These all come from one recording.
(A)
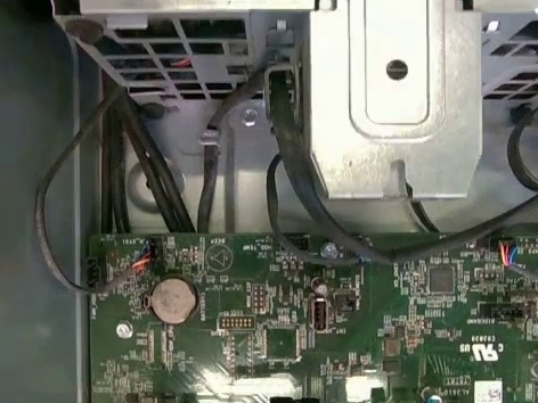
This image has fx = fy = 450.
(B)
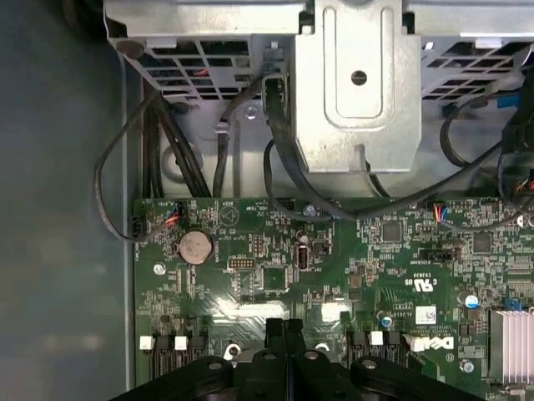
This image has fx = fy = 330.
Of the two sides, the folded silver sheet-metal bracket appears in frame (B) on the right.
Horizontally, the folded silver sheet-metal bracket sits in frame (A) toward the right.
